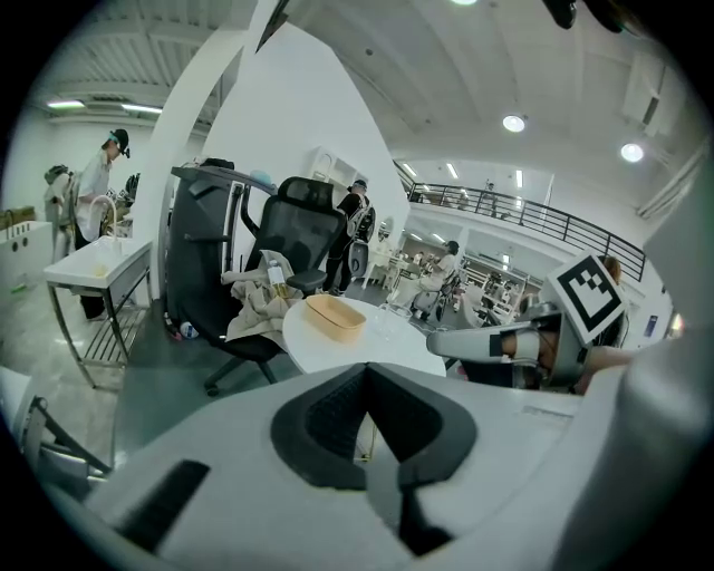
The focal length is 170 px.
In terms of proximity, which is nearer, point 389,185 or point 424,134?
point 389,185

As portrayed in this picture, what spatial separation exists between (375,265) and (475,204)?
13.170ft

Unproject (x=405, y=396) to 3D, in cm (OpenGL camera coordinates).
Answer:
(2.2, -5.6, -7.3)

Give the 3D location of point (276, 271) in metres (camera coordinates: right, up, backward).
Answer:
(-0.436, 0.065, -0.818)

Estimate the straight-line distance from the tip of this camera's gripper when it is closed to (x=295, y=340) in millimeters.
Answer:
301

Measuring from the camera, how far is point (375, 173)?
2.803m

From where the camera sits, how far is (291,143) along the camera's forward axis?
1749mm

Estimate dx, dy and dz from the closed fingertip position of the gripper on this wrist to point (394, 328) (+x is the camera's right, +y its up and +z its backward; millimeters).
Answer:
(116, -108, -484)

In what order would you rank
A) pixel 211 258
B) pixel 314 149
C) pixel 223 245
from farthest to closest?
pixel 314 149
pixel 223 245
pixel 211 258

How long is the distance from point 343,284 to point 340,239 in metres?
0.670

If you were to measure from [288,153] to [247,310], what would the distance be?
2226 millimetres

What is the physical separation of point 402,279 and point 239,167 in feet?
11.968

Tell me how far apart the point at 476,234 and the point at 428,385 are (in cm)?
576.0

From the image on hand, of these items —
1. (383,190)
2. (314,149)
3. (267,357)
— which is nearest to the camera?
(267,357)

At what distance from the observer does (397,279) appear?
3860mm

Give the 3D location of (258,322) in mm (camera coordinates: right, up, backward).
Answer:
(-406, -155, -603)

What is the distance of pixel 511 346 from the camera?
0.351ft

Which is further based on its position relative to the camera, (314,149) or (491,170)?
(491,170)

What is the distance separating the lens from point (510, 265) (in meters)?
4.534

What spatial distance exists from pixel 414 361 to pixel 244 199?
3.794 ft

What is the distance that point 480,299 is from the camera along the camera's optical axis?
3814 millimetres

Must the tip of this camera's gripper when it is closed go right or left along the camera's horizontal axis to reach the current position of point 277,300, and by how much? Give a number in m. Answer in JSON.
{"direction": "left", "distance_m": 0.365}

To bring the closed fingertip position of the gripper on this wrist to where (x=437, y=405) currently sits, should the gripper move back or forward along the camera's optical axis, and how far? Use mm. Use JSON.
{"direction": "back", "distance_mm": 52}

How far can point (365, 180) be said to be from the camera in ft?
8.819

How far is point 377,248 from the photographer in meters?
3.513

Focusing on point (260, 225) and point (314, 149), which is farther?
point (314, 149)

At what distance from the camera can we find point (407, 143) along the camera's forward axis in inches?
175.60
